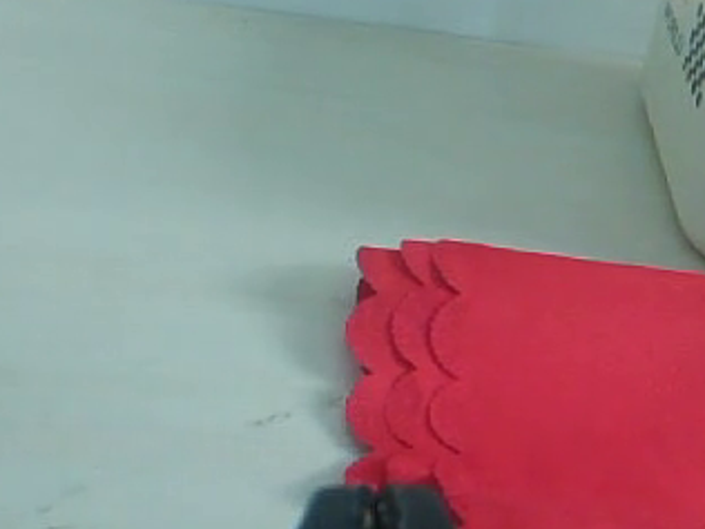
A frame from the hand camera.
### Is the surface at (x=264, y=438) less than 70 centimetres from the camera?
yes

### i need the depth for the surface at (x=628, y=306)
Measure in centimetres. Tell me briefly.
The z-distance from the camera to the surface at (x=628, y=306) is 42.4 centimetres.

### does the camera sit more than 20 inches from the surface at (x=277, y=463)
no

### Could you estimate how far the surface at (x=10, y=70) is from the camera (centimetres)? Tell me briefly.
Along the camera's viewing axis, the surface at (x=10, y=70) is 55.5 centimetres out.

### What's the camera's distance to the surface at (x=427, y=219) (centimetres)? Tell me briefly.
The range from the camera to the surface at (x=427, y=219) is 49.0 centimetres.

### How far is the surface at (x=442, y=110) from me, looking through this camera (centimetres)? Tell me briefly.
The distance between the lens and the surface at (x=442, y=110) is 57.9 centimetres.

